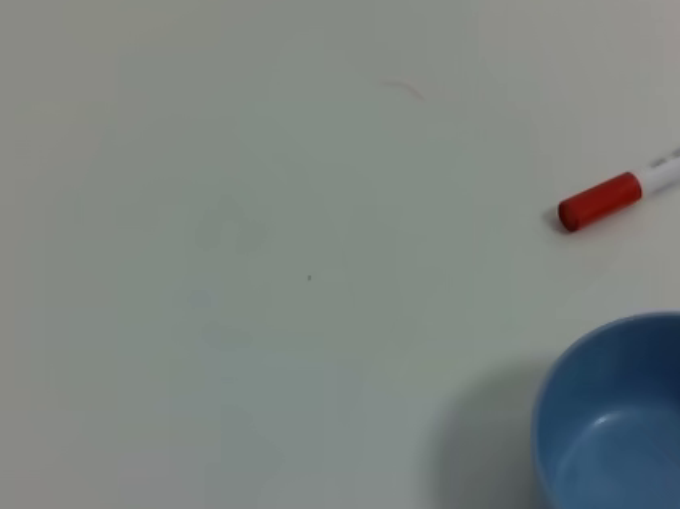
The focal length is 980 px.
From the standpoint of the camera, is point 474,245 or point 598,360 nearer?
point 598,360

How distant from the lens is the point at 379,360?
0.451 metres

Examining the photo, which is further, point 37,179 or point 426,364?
point 37,179

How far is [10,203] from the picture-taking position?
1.734 feet

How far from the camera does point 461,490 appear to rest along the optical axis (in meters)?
0.406

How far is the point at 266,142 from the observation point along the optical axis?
55.2 centimetres

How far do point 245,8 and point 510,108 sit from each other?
0.623ft

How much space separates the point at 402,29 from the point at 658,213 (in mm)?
203

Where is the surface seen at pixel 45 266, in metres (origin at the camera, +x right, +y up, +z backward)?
(-0.150, -0.006, -0.498)

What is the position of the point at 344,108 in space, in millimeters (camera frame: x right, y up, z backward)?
(2, 84, -567)

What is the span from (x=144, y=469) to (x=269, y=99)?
0.805 feet

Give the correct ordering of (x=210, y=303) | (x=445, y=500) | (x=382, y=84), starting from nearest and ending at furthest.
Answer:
(x=445, y=500) < (x=210, y=303) < (x=382, y=84)

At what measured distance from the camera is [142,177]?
1.762 feet

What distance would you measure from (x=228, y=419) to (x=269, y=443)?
2.3 cm

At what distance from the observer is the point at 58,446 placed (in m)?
0.427

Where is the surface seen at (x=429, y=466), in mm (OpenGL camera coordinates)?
(38, -90, -414)

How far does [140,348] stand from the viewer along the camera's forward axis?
18.15 inches

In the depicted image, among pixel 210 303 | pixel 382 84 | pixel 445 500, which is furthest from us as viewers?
pixel 382 84

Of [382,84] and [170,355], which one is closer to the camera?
[170,355]

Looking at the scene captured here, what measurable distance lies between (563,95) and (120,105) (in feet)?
0.843

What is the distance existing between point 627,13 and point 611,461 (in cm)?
31.5

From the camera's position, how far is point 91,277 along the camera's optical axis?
491 mm

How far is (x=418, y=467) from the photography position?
414mm
